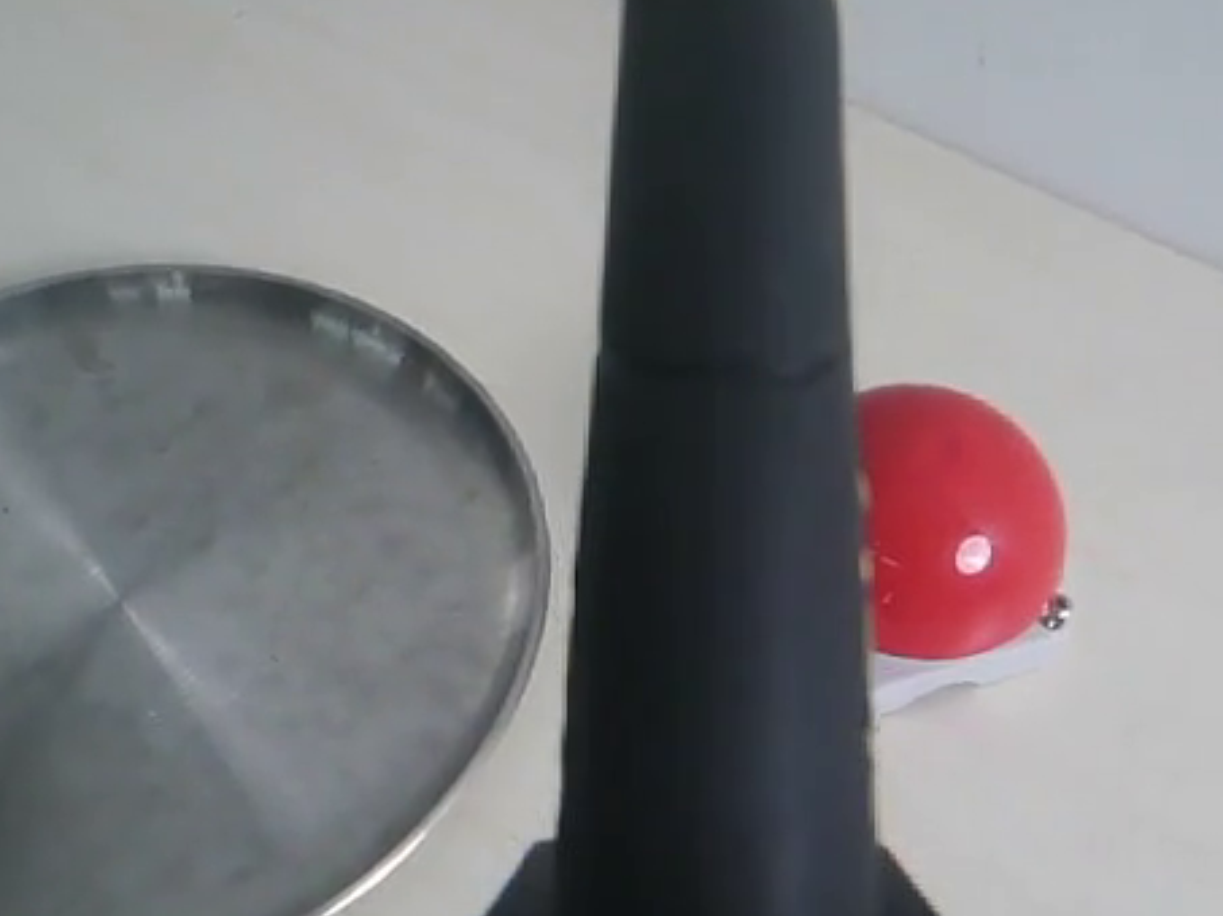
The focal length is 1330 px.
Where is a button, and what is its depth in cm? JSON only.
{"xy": [957, 522], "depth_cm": 36.7}
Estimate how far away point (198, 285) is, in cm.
47.3
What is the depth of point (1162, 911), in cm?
38.0
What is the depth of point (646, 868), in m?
0.079
